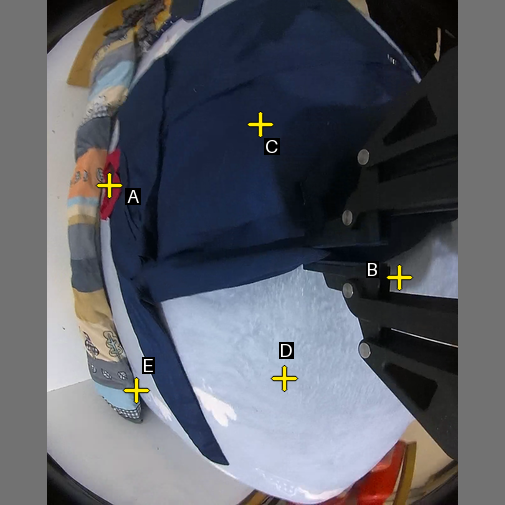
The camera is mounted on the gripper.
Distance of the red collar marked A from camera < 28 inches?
Yes
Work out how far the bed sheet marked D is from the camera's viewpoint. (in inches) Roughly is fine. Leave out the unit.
6
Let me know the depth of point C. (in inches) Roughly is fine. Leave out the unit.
6
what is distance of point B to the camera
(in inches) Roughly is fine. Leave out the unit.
4
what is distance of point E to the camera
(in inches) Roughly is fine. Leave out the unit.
22
